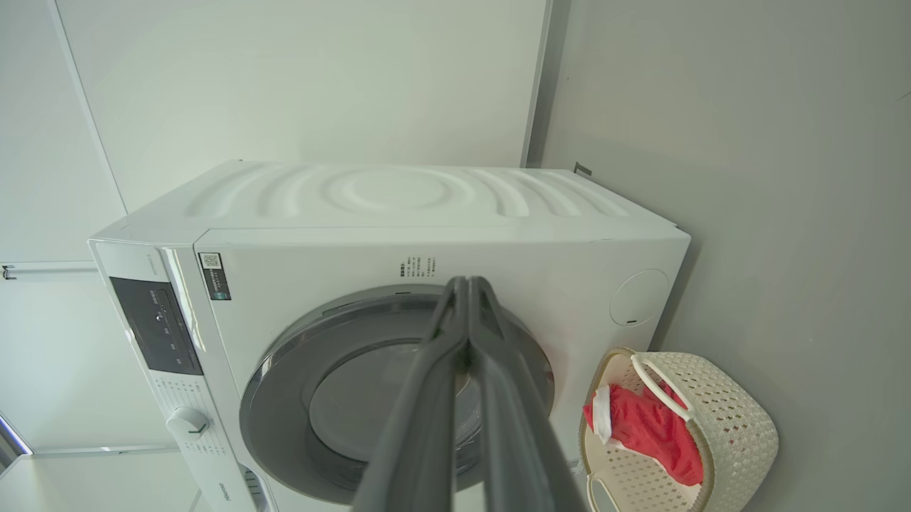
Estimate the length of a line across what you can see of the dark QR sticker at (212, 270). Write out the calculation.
Actual span ≈ 6.2 cm
Endpoints: (208, 252), (221, 300)
Apparent span = √((221 - 208)² + (300 - 252)²) = 50 px
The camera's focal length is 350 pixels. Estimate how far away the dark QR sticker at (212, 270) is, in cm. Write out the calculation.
Depth = focal length × actual span / apparent span = 350 × 6.2 / 50 = 43.4 cm
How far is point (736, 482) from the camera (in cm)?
36.2
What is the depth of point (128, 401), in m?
1.210
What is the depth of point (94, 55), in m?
0.764
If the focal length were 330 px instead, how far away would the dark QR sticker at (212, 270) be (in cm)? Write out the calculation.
Depth = focal length × actual span / apparent span = 330 × 6.2 / 50 = 40.9 cm
